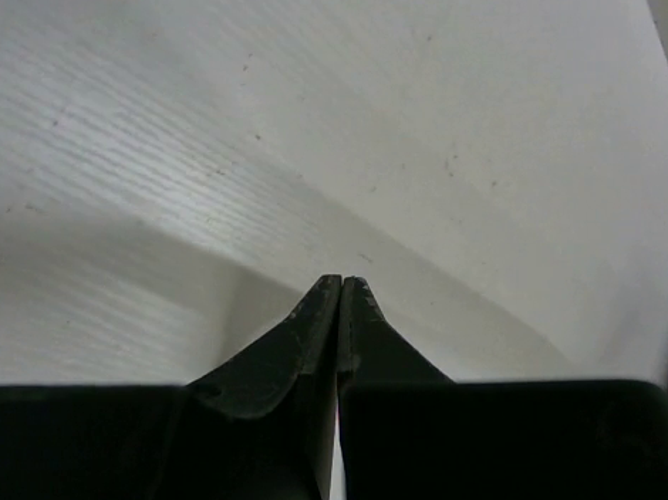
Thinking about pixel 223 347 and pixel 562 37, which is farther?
pixel 562 37

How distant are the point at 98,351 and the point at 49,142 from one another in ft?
0.21

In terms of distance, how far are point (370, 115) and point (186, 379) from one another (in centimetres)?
12.3

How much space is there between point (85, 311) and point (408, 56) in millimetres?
159

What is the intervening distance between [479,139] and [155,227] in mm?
172

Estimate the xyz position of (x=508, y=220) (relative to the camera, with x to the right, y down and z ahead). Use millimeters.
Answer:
(99, -17, 311)

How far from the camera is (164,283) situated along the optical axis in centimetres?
18.1

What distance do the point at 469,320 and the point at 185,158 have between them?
0.19 metres

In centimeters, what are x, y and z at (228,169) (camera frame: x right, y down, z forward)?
(-3.5, -2.7, 18.7)

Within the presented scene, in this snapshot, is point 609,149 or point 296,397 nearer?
point 296,397

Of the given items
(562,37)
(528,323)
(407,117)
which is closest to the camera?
(407,117)

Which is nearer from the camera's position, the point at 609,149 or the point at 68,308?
the point at 68,308

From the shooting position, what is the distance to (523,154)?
1.010ft

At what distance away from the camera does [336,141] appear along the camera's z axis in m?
0.21

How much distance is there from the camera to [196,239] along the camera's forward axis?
185mm

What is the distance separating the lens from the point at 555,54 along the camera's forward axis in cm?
30.9

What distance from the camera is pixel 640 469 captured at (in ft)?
0.10

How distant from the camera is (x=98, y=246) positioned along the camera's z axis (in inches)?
6.50

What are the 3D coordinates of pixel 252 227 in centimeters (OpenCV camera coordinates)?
(-2.9, -0.8, 19.9)

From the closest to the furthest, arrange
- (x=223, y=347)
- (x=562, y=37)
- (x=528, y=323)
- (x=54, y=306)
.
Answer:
(x=54, y=306), (x=223, y=347), (x=562, y=37), (x=528, y=323)

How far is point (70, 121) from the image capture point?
15.2cm

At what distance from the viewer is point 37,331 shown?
0.522ft

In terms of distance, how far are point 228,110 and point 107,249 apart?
58mm
